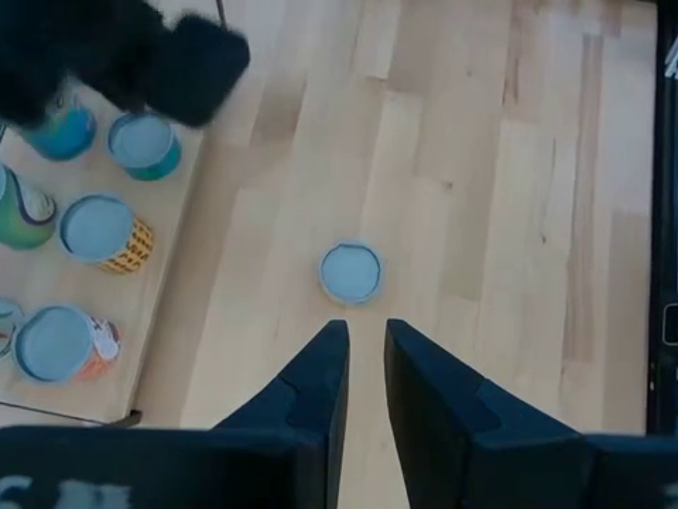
Input: Pixel (510, 77) or the lone can near (351, 273), which one's closer?
Output: the lone can near (351, 273)
Input: Depth reading at pixel (108, 21) in centimeters?
Output: around 23.1 cm
Input: Distance, the lone can near (351, 273) to pixel (452, 241) in centimeters?
Output: around 12.7 cm
Input: So is pixel (589, 226) further from the camera than 30 cm, would you say? (Y/N)
Output: Y
